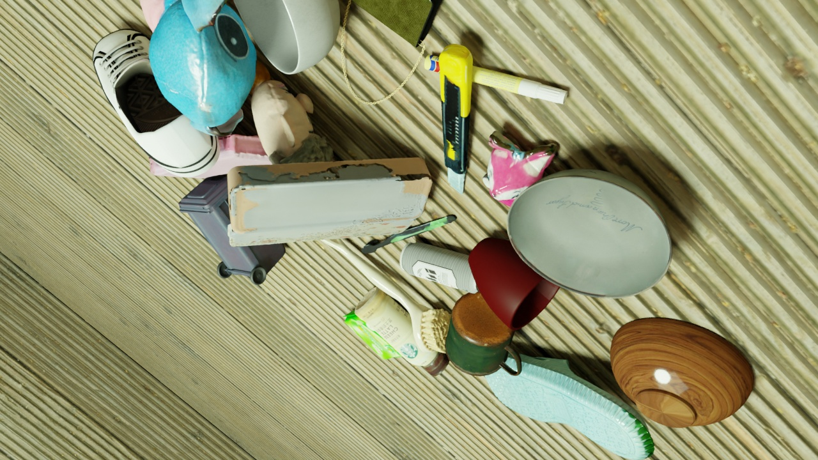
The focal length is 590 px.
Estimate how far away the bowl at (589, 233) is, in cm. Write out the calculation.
Endpoints: (507, 235), (669, 235)
True size ≈ 15.0 cm
Size in the image = 669 - 507 = 162 px
Distance = focal length · true size / size in the image = 590 · 15.0 / 162 = 54.6 cm
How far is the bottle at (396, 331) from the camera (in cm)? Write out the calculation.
Endpoints: (361, 301), (436, 375)
True size ≈ 16.2 cm
Size in the image = √((436 - 361)² + (375 - 301)²) = 105 px
Distance = focal length · true size / size in the image = 590 · 16.2 / 105 = 91.0 cm
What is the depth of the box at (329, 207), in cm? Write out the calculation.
Endpoints: (229, 206), (429, 194)
True size ≈ 22.6 cm
Size in the image = √((429 - 229)² + (206 - 194)²) = 200 px
Distance = focal length · true size / size in the image = 590 · 22.6 / 200 = 66.7 cm
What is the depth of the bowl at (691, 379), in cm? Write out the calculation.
Endpoints: (612, 371), (753, 371)
True size ≈ 15.4 cm
Size in the image = 753 - 612 = 141 px
Distance = focal length · true size / size in the image = 590 · 15.4 / 141 = 64.4 cm
